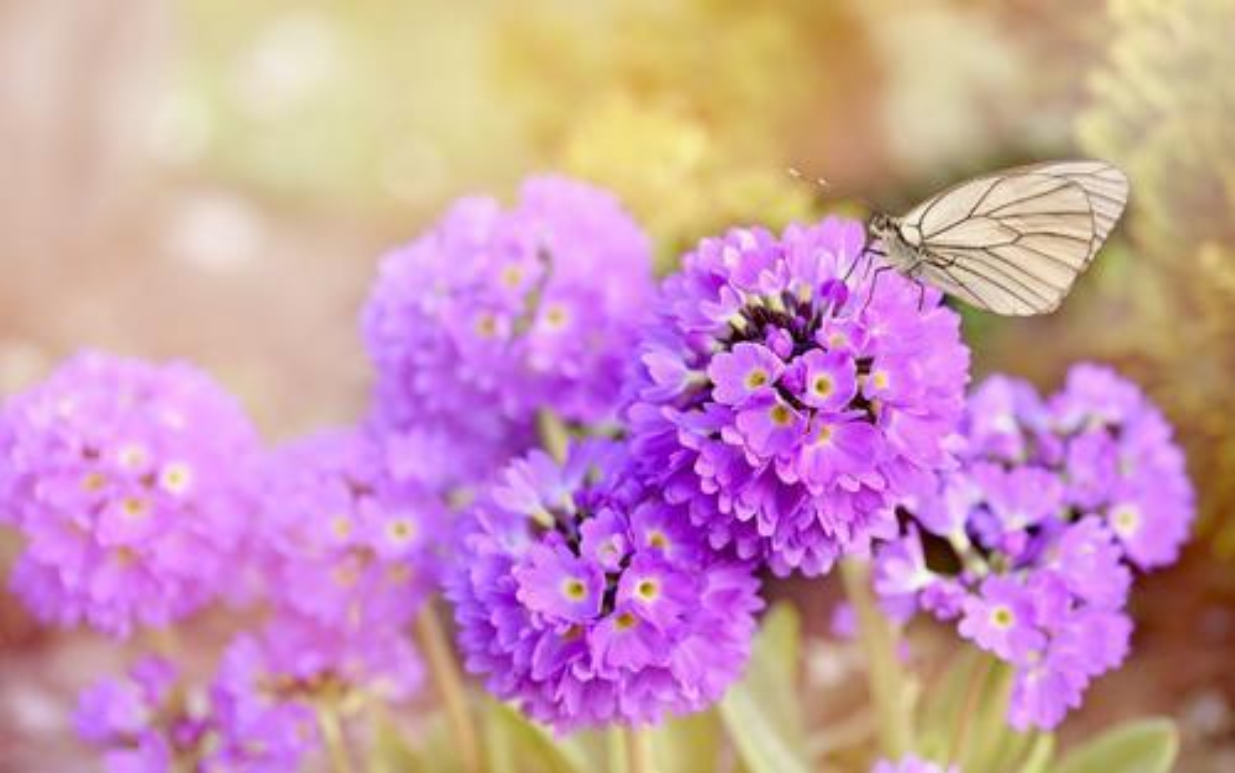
(1) Depth reading at the butterfly @ (1008,235) in centimeters?
Solution: The camera is 44.0 centimeters from the butterfly @ (1008,235).
(2) need distance the butterfly @ (1008,235) to the green stem @ (880,663)
Report lengths in centimeters.
Solution: Roughly 10.1 centimeters in a straight line.
(3) How wide is the green stem @ (880,663) from the gripper's point of view in centimeters?
Solution: I'd say 0.6 centimeters.
